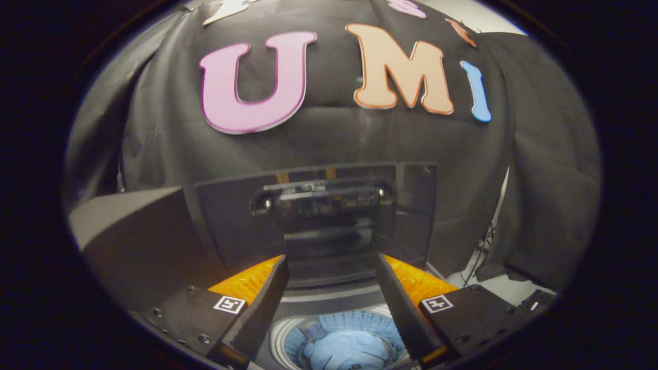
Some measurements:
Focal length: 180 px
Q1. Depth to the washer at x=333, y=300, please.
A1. The washer at x=333, y=300 sits about 236 millimetres away.

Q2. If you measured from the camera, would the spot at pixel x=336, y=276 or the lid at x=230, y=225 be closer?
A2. That's the lid at x=230, y=225.

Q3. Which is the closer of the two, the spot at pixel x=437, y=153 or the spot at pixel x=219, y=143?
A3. The nearer one is the spot at pixel x=219, y=143.

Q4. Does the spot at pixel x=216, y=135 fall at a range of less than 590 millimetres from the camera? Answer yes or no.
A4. yes

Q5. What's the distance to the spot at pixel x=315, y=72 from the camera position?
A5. It's 342 millimetres away.

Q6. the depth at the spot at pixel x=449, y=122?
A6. Roughly 424 millimetres from the viewpoint.

